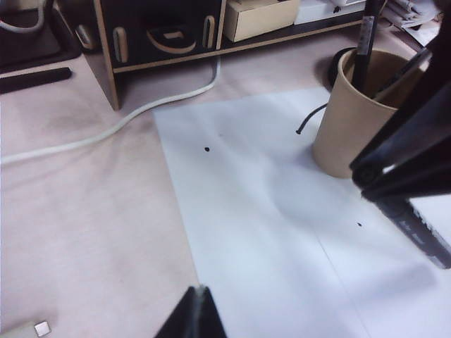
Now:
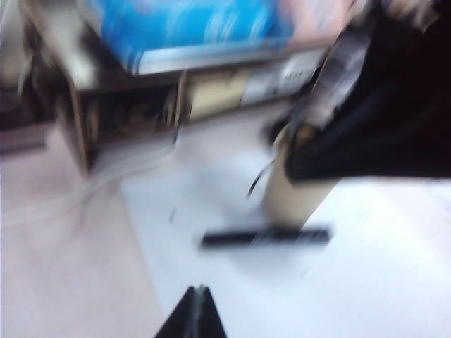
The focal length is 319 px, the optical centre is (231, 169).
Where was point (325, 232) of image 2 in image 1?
hidden
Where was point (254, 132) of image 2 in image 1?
[306, 64]
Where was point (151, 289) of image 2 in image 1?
[189, 231]
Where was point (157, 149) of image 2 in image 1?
[195, 80]
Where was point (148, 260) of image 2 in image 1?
[186, 200]
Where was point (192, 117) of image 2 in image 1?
[237, 38]
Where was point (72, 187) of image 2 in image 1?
[102, 119]
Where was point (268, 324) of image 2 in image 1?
[322, 278]
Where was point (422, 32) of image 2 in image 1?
moved
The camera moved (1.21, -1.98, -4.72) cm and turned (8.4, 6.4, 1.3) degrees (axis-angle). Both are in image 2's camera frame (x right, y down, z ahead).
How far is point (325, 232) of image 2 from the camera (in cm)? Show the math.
Match in image 1: hidden, so can't triangulate
Depth by eye: about 34.9 cm
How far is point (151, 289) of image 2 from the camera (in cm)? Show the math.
Match in image 1: (189, 231)
Lens distortion: small
Without the rotation = (189, 231) rotated by (-8.4, -6.4, -1.3) degrees = (152, 285)
Shift in y = 285 - 289 = -4 px, too small to triangulate
Depth by eye: about 28.1 cm
